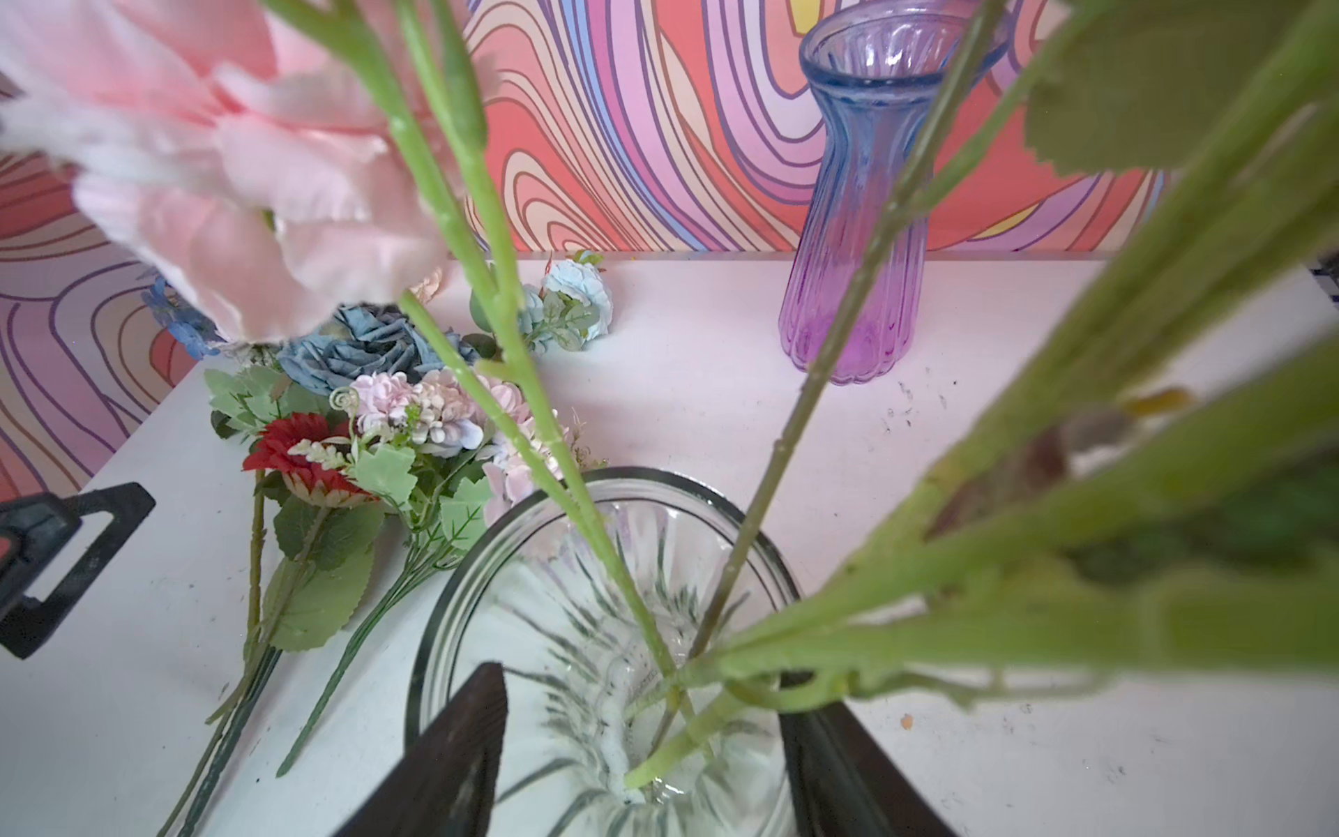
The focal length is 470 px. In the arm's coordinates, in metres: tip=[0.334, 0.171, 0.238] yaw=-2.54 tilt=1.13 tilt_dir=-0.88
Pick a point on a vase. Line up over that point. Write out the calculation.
Vase: pixel (532, 612)
Going straight down, the gripper lands at: (712, 761)
Offset right in the picture ~ -0.037 m
Offset up in the picture ~ 0.025 m
Picture right, in the arm's axes = (cos(yaw), sin(yaw)) = (cos(-2.54), sin(-2.54)) = (-0.824, -0.566)
Picture up, in the arm's axes = (-sin(yaw), cos(yaw)) = (0.566, -0.824)
Move = offset right * picture right + offset up * picture up = -0.037 * (-0.824, -0.566) + 0.025 * (0.566, -0.824) = (0.045, 0.000) m
New position = tip + move = (0.334, 0.171) + (0.045, 0.000) = (0.379, 0.171) m
Length of the move = sqrt(0.045**2 + 0.000**2) = 0.045 m
Lined up already (within 0.02 m)? 0.045 >= 0.02, so no
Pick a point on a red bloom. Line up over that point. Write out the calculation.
Red bloom: pixel (304, 425)
Going straight down, the gripper lands at: (712, 761)
Offset right in the picture ~ -0.250 m
Offset up in the picture ~ 0.176 m
Picture right, in the arm's axes = (cos(yaw), sin(yaw)) = (cos(-2.54), sin(-2.54)) = (-0.824, -0.566)
Picture up, in the arm's axes = (-sin(yaw), cos(yaw)) = (0.566, -0.824)
Move = offset right * picture right + offset up * picture up = -0.250 * (-0.824, -0.566) + 0.176 * (0.566, -0.824) = (0.306, -0.004) m
New position = tip + move = (0.334, 0.171) + (0.306, -0.004) = (0.640, 0.167) m
Length of the move = sqrt(0.306**2 + (-0.004)**2) = 0.306 m
Lined up already (within 0.02 m)? 0.306 >= 0.02, so no
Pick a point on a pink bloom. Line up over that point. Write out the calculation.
Pink bloom: pixel (220, 132)
Going straight down, the gripper lands at: (712, 761)
Offset right in the picture ~ -0.043 m
Offset up in the picture ~ 0.054 m
Picture right, in the arm's axes = (cos(yaw), sin(yaw)) = (cos(-2.54), sin(-2.54)) = (-0.824, -0.566)
Picture up, in the arm's axes = (-sin(yaw), cos(yaw)) = (0.566, -0.824)
Move = offset right * picture right + offset up * picture up = -0.043 * (-0.824, -0.566) + 0.054 * (0.566, -0.824) = (0.066, -0.020) m
New position = tip + move = (0.334, 0.171) + (0.066, -0.020) = (0.400, 0.151) m
Length of the move = sqrt(0.066**2 + (-0.020)**2) = 0.069 m
Lined up already (within 0.02 m)? 0.069 >= 0.02, so no
